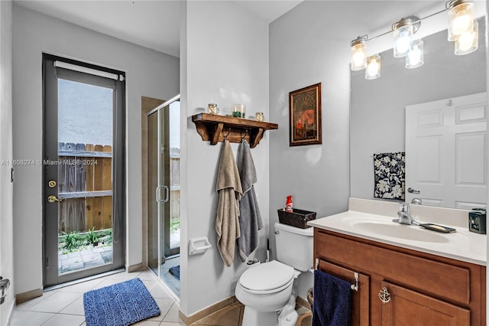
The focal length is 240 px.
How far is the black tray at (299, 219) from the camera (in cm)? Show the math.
Edges: (277, 211), (316, 218)
Real span ≈ 32.0 cm
Span in pixels = √((316 − 277)² + (218 − 211)²) = 40 px
Depth = focal length × real span / span in pixels = 240 × 32.0 / 40 = 192.0 cm
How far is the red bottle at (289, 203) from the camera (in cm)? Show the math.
Edges: (289, 195), (289, 211)
Real span ≈ 14.5 cm
Span in pixels = 211 − 195 = 16 px
Depth = focal length × real span / span in pixels = 240 × 14.5 / 16 = 217.5 cm
